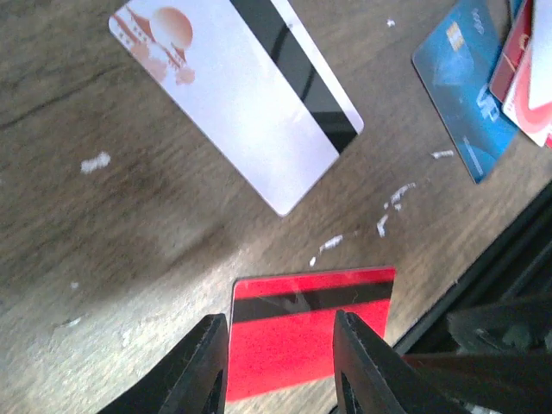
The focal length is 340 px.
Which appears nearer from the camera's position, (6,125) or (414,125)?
(6,125)

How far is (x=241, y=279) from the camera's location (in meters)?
0.13

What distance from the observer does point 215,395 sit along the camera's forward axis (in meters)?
0.08

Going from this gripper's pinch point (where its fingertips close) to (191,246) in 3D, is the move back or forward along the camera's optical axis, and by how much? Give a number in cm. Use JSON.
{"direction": "forward", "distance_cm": 2.5}

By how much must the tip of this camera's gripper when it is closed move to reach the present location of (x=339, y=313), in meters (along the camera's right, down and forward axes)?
(0.016, -0.007, -0.004)

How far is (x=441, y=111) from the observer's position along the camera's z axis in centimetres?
16.4

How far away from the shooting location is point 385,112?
14.8 cm

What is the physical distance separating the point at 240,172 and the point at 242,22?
5.0cm

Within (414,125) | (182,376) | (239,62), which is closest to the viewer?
(182,376)

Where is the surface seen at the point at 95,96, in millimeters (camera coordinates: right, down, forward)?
(-54, -33, 98)

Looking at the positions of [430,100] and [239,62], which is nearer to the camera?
[239,62]

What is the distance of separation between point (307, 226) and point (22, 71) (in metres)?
0.10

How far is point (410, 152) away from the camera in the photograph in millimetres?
160

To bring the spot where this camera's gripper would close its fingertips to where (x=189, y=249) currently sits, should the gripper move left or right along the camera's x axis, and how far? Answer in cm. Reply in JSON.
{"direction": "left", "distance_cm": 3.3}

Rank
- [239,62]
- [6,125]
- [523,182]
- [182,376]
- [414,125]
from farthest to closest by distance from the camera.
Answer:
[523,182] > [414,125] > [239,62] > [6,125] > [182,376]

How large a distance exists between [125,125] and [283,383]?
12.5 centimetres

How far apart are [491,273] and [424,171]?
12.6cm

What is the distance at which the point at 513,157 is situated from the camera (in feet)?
0.66

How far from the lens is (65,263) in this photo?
0.337 feet

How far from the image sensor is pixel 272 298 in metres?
0.14

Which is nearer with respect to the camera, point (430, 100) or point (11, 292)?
point (11, 292)

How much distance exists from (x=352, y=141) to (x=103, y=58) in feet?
0.31

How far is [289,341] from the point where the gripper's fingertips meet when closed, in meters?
0.06

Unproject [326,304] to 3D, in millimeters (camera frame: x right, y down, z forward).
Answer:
(21, 43, 154)

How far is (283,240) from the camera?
137mm

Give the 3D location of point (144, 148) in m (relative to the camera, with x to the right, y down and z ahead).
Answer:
(-0.043, -0.019, 0.107)
